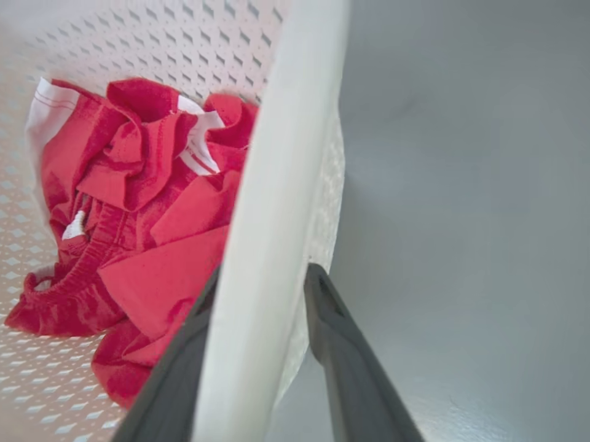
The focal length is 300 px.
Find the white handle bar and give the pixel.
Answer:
(269, 183)

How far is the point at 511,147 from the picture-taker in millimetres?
199

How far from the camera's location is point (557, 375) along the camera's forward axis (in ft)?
0.554

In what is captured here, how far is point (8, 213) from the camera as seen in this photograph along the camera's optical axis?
0.241m

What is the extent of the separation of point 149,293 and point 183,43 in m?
0.150

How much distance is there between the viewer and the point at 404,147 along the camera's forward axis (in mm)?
219

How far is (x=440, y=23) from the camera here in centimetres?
22.7

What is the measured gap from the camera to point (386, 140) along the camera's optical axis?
224 millimetres

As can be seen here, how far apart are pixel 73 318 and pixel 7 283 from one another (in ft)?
0.257

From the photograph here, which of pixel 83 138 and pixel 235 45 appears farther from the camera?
pixel 83 138

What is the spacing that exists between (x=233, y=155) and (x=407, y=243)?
12.6 centimetres

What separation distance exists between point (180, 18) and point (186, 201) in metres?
0.098

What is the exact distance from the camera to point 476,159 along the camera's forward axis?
8.04 inches

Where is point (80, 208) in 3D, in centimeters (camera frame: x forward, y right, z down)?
(22.9, -17.2, -1.1)

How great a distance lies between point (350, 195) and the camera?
22.6cm

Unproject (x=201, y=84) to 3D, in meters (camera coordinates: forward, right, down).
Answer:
(0.214, -0.065, -0.094)
